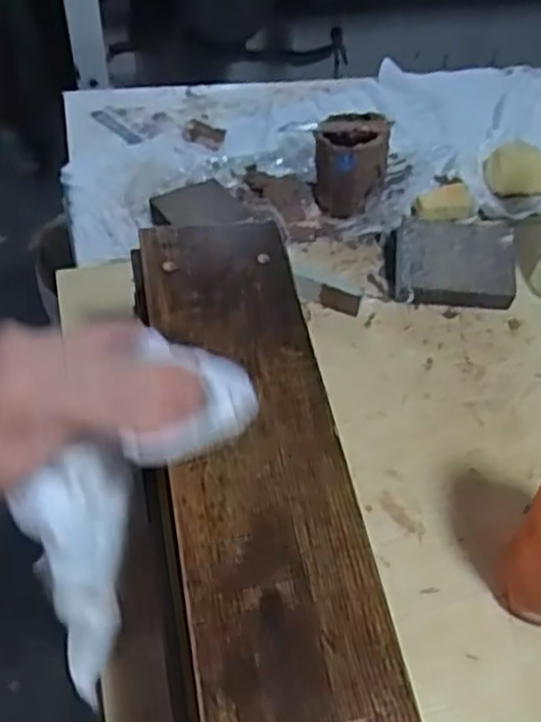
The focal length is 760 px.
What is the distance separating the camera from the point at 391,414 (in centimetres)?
57.1

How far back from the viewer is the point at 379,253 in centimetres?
68.8

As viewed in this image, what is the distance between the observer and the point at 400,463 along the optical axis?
542 millimetres

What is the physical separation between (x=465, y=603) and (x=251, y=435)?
0.208 meters

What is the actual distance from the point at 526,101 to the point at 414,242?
1.158 ft

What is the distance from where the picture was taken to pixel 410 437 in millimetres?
558

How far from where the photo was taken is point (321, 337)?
613 mm

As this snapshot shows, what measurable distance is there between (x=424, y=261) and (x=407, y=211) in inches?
4.14

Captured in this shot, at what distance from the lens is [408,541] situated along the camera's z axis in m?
0.499

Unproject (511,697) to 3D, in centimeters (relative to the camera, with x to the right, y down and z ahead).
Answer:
(14.5, 20.2, 43.2)

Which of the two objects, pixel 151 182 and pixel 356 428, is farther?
pixel 151 182

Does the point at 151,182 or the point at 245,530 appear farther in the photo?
the point at 151,182

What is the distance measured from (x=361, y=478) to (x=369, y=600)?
21.7 cm

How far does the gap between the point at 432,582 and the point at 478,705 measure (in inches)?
3.21

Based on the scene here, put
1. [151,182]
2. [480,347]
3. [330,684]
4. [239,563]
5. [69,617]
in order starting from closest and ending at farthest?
[330,684]
[239,563]
[69,617]
[480,347]
[151,182]

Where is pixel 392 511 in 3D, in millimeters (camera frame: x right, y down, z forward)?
(85, 105, 513)

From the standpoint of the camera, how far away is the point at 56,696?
1.205m

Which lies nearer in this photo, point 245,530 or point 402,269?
point 245,530

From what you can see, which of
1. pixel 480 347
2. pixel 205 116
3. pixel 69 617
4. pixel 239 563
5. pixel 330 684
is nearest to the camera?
pixel 330 684

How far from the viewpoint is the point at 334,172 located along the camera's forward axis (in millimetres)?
693

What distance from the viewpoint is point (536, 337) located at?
24.83 inches

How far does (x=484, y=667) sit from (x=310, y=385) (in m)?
0.211

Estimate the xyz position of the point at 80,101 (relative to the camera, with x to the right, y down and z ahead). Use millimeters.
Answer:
(-203, -275, 854)
